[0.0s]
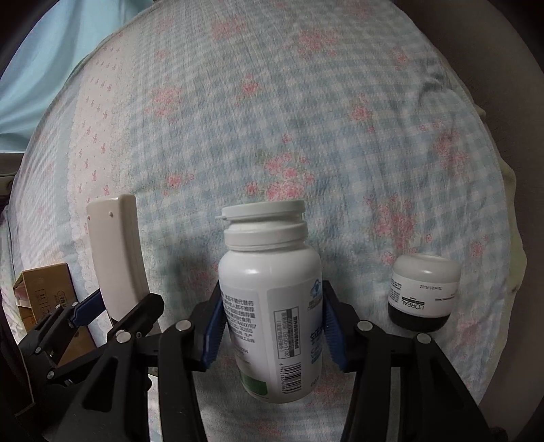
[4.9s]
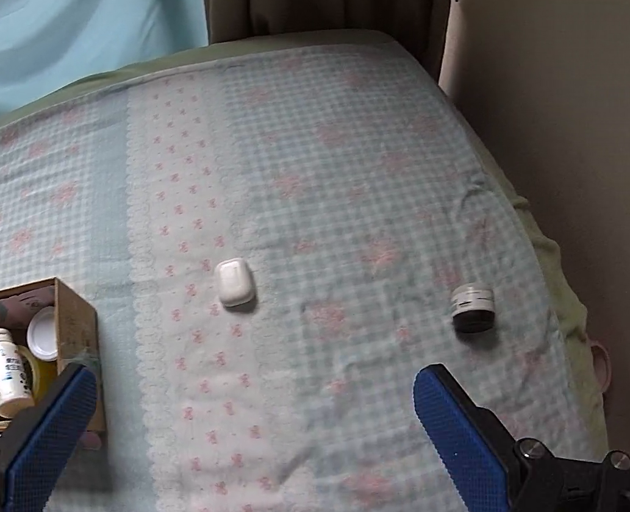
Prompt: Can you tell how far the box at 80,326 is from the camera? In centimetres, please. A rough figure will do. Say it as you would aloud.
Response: thirty-five centimetres

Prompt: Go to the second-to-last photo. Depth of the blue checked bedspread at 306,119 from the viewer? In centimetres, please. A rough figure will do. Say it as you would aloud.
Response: eighteen centimetres

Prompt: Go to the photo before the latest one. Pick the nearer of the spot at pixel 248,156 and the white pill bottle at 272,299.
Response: the white pill bottle at 272,299

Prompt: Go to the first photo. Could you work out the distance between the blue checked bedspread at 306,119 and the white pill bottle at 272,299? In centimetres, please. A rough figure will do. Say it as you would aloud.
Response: sixteen centimetres

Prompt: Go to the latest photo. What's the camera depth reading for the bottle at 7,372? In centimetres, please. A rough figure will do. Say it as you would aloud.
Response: twenty-nine centimetres

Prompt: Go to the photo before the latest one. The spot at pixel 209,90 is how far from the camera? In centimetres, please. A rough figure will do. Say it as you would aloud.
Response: twenty centimetres

